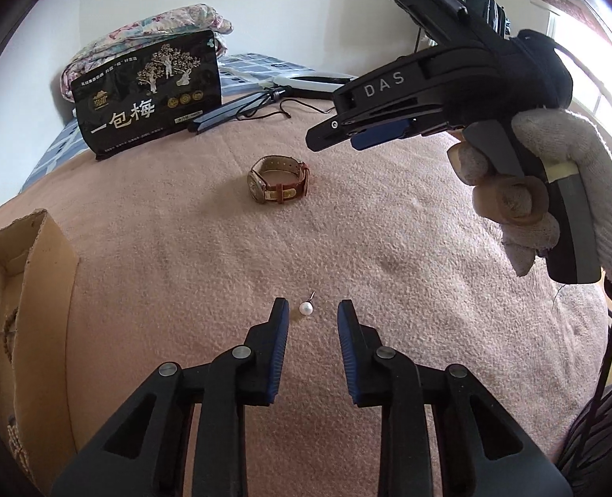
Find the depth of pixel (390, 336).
0.144 m.
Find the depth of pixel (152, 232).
0.186 m.
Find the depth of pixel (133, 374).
0.112 m.
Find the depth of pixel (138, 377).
0.112 m.
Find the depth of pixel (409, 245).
0.193 m.
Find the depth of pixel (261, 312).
0.151 m.
